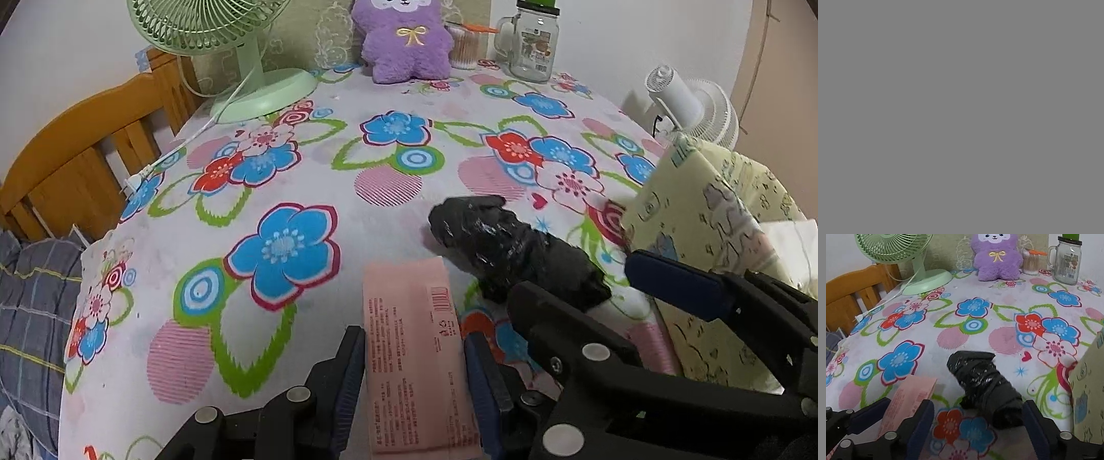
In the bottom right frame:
> What's the camera depth reading for the point at column 906, row 340? Use cm. Roughly is fine.
about 29 cm
> I want to know how far the point at column 879, row 397 is from the camera. Use cm. Roughly is fine.
about 20 cm
> What is the depth separation between the point at column 1055, row 430 and the point at column 991, row 327, the farther of the two? Use cm. Roughly is fine.
about 20 cm
> Verify: the point at column 968, row 314 has smaller depth from the camera than the point at column 1027, row 380. True or false?
false
